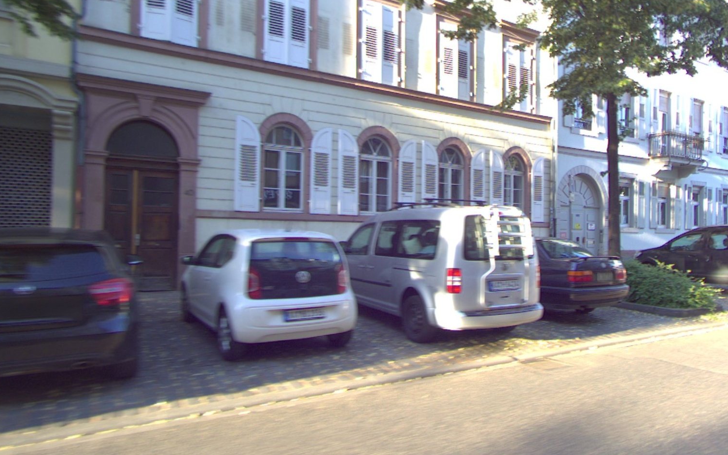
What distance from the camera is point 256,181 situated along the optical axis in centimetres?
1165

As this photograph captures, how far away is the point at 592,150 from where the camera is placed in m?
17.4

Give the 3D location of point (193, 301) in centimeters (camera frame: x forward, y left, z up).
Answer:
(674, 234, -98)

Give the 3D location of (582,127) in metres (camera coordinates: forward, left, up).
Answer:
(17.20, -8.13, 3.58)

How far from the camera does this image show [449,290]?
5.95m

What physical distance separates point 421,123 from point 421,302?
338 inches

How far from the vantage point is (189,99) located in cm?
1094

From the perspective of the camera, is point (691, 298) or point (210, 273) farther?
point (691, 298)

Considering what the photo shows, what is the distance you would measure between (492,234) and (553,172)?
11767 mm

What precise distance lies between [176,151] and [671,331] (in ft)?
33.7

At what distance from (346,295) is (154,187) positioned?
6840 millimetres

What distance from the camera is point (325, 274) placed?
590 cm

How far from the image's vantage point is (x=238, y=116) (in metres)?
11.4

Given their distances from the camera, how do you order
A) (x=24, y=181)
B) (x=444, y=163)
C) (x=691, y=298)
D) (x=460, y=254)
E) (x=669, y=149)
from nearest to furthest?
(x=460, y=254)
(x=691, y=298)
(x=24, y=181)
(x=444, y=163)
(x=669, y=149)

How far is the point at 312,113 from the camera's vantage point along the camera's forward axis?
40.5 ft

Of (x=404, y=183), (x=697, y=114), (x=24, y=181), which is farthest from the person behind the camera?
(x=697, y=114)

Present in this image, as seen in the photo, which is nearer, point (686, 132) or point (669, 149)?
point (686, 132)

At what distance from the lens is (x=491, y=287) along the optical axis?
607cm

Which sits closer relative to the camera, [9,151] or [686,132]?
[9,151]

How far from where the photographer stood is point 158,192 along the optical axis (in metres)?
10.9

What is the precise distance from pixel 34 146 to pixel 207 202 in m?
3.42

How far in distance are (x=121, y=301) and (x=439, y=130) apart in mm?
11123

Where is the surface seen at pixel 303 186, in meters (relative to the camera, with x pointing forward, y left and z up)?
(12.26, 1.54, 1.01)
